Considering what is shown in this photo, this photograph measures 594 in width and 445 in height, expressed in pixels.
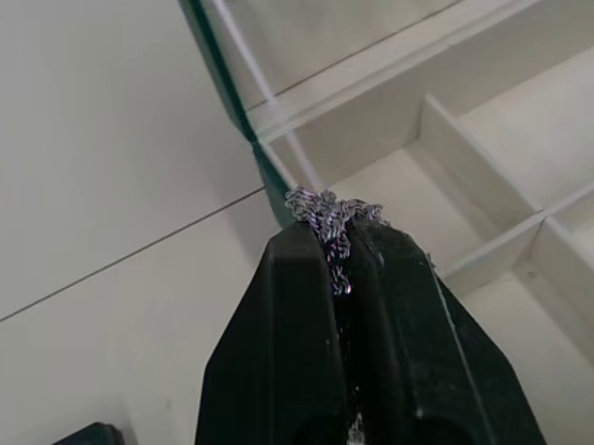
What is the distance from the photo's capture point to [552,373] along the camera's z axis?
0.23 m

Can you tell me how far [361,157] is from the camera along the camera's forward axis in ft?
0.90

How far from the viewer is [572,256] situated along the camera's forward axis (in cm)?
21.7

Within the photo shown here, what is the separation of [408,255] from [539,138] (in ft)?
0.77

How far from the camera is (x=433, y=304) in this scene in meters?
0.07

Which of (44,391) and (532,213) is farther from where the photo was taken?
(44,391)

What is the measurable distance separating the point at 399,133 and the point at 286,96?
0.06 m

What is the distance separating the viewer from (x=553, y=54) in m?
0.29

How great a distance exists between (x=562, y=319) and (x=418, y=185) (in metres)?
0.09

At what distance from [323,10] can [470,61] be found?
76 mm

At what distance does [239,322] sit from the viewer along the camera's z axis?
0.07 metres

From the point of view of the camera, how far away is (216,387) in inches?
2.59

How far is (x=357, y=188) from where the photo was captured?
11.09 inches

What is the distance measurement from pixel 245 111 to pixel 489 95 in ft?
0.44

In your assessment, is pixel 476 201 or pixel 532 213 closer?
pixel 532 213

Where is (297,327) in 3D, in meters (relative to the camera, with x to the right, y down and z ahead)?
(0.000, 0.012, 0.068)

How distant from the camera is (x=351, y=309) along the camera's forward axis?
0.275 feet

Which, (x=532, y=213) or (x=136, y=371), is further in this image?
(x=136, y=371)

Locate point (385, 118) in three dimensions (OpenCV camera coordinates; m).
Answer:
(0.041, -0.048, 0.261)

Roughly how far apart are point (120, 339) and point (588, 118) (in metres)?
0.26

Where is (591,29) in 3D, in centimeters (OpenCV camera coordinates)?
(15.2, -9.9, 28.8)
